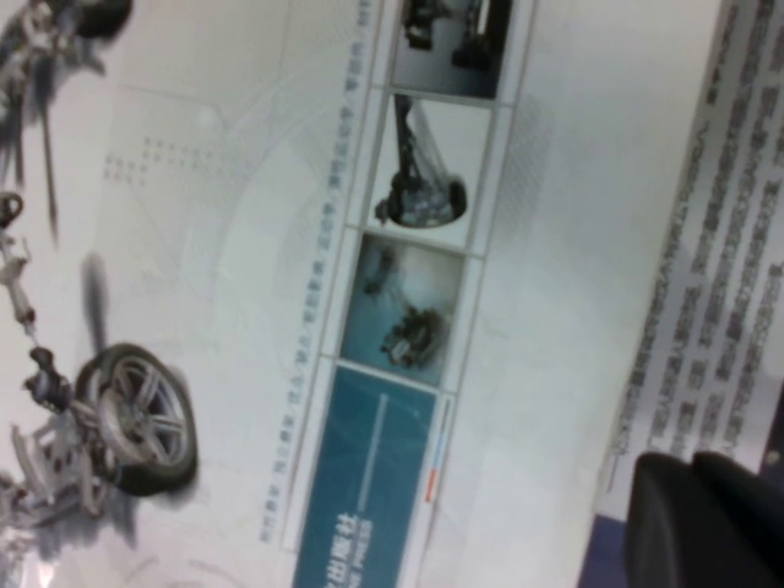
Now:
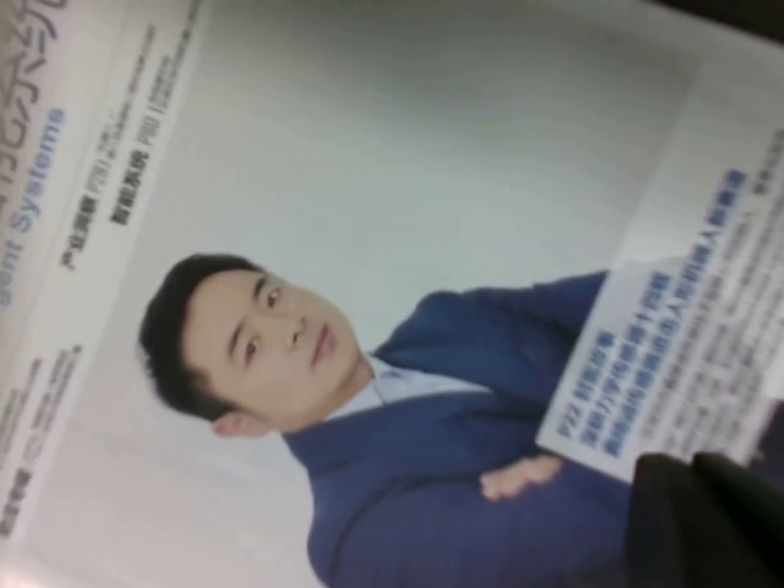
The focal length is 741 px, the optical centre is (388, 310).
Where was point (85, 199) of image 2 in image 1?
out of view
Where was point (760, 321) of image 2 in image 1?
[743, 274]
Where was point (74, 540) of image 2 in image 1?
out of view
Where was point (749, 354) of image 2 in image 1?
[735, 321]
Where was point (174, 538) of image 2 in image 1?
out of view
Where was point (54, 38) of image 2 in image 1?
out of view
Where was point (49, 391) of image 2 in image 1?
out of view
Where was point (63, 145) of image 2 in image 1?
out of view
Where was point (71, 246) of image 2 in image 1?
out of view
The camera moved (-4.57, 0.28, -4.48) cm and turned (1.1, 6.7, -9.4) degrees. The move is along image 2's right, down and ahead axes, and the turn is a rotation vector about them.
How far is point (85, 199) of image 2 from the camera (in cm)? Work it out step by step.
Same point in image 1: out of view, so can't triangulate
Depth by eye ≈ 22.2 cm
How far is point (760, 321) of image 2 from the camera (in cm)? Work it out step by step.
Same point in image 1: (743, 274)
Lens distortion: small
Corrected for the turn = (743, 274) rotated by (-1.1, -6.7, 9.4) degrees = (642, 338)
Parallax in x = 642 − 760 = -118 px
Pixels from centre = 642 − 388 = 254 px
Depth = (focal length × move right − pixels from centre × move ahead) ÷ parallax = (741 × (-4.57) − 254 × (-4.48)) ÷ (-118) = (-3386.37 − (-1137.92)) ÷ (-118) = -2248.45 ÷ (-118) = 19.1 cm
